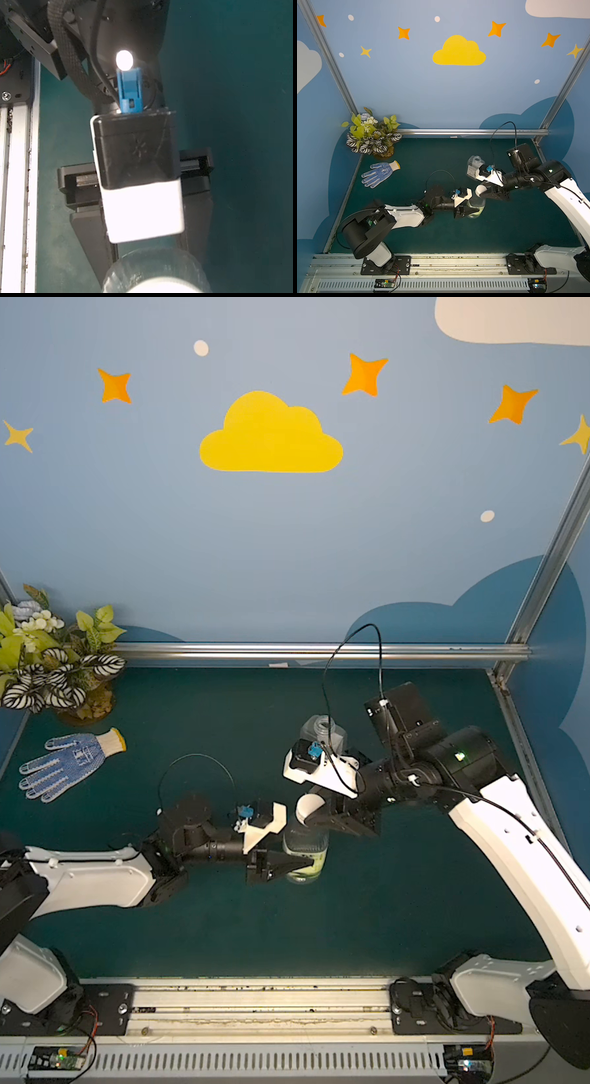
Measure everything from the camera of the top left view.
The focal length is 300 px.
What's the distance from my viewpoint to the point at x=267, y=250? (Unit: millimeters) Answer in JSON.
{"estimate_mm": 367}
Let me know the depth of the point at x=0, y=153. (Unit: millimeters) Answer in JSON.
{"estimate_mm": 442}
Is the point at x=179, y=204 farther from the camera than the point at x=41, y=119? Answer in JSON.
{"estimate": false}
Give me the depth of the point at x=131, y=216. (Unit: millimeters) Answer in JSON.
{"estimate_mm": 126}
depth from camera for the point at x=57, y=163
(Unit: millimeters) Answer in JSON.
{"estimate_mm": 431}
i need the depth for the point at x=242, y=106
(Unit: millimeters) Answer in JSON.
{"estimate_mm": 455}
how far is it the point at x=267, y=250 to the point at x=242, y=106
(Unit: millimeters) Answer in JSON.
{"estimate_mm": 202}
